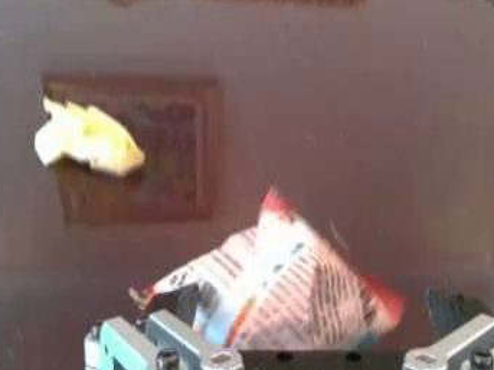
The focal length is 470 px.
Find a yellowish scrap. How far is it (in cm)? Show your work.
Pixel: (88, 140)
Edges: (37, 129), (142, 149)
Apparent span = √((142 - 37)² + (149 - 129)²) = 107 px
Actual span ≈ 8.1 cm
Depth = focal length × actual span / apparent span = 470 × 8.1 / 107 = 35.6 cm
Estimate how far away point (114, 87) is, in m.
0.434
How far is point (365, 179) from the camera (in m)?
0.375
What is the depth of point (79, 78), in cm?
43.8
